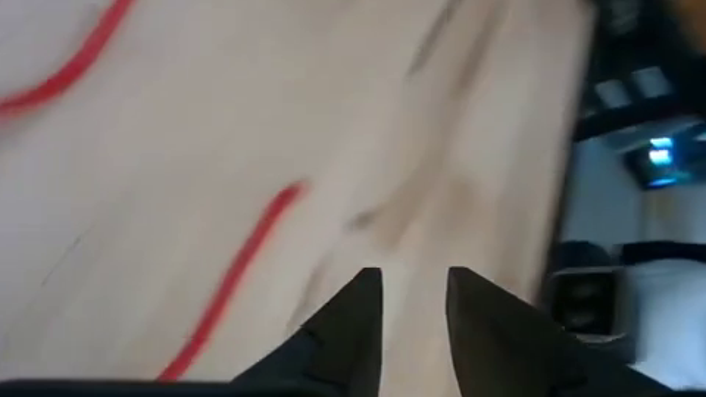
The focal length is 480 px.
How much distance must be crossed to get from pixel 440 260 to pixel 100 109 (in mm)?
161

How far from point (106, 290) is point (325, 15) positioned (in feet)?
0.496

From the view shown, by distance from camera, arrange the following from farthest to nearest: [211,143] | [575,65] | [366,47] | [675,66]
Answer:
[675,66]
[575,65]
[366,47]
[211,143]

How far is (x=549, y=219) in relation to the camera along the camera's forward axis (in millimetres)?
317

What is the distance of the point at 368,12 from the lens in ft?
0.792

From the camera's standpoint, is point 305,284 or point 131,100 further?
point 305,284

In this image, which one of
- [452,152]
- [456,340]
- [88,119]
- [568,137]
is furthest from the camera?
[568,137]

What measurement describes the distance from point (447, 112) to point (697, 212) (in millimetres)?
3299

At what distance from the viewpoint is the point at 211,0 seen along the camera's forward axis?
18.4cm

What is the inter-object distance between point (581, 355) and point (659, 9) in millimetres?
612

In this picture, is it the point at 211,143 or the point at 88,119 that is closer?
the point at 88,119

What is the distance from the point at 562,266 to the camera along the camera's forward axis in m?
0.292

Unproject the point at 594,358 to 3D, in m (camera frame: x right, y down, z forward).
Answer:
(0.032, 0.021, 0.062)

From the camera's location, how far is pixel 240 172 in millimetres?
176

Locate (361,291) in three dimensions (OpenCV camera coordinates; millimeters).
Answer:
(2, 17, 88)

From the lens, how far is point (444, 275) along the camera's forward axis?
237mm

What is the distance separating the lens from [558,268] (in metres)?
0.300

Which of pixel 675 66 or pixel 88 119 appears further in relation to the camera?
pixel 675 66

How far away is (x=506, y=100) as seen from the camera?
1.023ft

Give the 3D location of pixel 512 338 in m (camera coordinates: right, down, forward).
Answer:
(0.023, 0.020, 0.068)

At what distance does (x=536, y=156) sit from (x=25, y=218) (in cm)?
28.9

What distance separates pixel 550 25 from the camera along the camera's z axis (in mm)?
383

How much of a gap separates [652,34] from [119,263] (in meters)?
0.615
